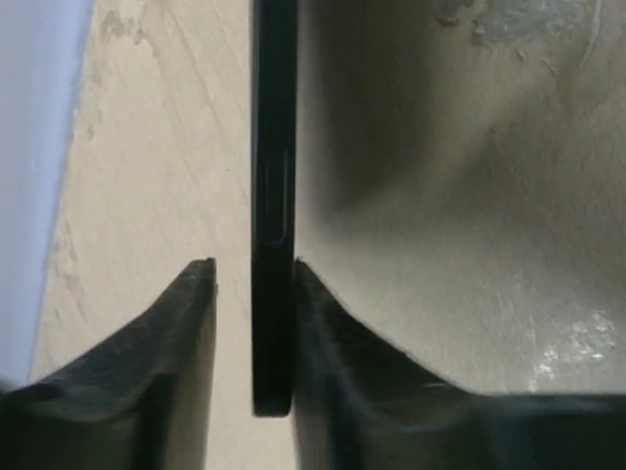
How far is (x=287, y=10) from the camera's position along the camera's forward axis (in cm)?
10.7

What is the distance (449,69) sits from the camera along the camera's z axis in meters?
0.137

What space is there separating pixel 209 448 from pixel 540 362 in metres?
0.208

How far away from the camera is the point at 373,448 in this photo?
53 millimetres

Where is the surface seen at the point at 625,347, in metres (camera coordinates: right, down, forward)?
(0.059, 0.021, 0.128)

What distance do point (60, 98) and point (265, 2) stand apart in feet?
0.841

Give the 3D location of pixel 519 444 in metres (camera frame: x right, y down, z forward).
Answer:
(0.011, 0.011, 0.035)

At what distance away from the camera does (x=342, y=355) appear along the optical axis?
0.299 feet

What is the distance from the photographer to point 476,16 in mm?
128

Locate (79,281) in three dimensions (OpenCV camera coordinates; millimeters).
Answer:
(-150, 30, 399)

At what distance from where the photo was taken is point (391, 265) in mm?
170

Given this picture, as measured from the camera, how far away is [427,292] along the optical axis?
163mm

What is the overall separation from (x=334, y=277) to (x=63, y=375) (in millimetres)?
116

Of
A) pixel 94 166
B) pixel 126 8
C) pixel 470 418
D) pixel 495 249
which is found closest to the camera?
pixel 470 418

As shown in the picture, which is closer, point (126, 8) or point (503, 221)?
point (503, 221)

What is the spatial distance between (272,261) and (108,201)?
8.70 inches

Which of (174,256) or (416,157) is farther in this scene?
(174,256)

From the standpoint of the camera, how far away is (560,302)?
13.5 cm

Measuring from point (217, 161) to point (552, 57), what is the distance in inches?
5.10

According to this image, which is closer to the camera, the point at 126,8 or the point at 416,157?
the point at 416,157

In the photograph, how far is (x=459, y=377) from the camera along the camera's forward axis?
165 millimetres

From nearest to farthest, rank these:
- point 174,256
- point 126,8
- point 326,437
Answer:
1. point 326,437
2. point 126,8
3. point 174,256
